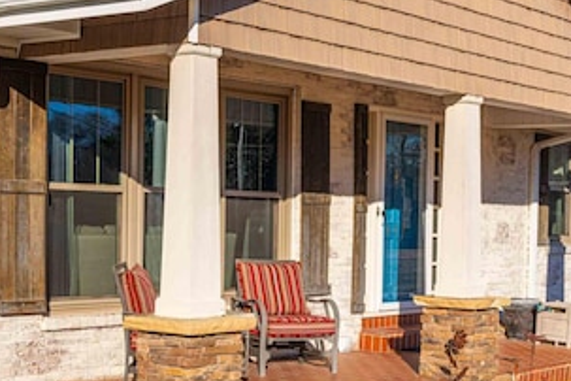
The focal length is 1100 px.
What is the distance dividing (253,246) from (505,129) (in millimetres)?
4251

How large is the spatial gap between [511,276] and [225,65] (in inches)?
213

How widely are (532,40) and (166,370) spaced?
5.10 meters

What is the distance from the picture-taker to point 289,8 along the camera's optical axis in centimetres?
757

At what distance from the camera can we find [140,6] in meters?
6.29

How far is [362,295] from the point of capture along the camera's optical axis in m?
10.9

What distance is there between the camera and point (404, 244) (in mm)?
11656

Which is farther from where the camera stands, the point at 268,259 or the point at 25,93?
the point at 268,259

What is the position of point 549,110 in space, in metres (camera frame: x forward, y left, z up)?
(10.26, -2.47, 0.75)

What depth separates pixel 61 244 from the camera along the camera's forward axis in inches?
328

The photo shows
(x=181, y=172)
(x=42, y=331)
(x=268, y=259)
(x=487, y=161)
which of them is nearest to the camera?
(x=181, y=172)

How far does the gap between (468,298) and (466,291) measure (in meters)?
0.08

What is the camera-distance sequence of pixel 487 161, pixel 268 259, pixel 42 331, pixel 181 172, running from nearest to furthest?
pixel 181 172, pixel 42 331, pixel 268 259, pixel 487 161

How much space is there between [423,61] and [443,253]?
5.55 feet

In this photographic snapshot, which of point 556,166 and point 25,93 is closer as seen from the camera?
point 25,93

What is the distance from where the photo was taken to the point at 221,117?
945 centimetres

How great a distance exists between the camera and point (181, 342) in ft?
21.9

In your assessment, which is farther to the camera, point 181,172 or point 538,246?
point 538,246

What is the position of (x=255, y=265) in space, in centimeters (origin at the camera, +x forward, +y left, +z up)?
(930, 25, -63)

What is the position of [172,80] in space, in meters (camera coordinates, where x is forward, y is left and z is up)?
(6.96, 0.70, 0.69)

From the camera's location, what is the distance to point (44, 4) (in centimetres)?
681

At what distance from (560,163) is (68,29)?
8.15 m

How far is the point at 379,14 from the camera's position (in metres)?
8.36
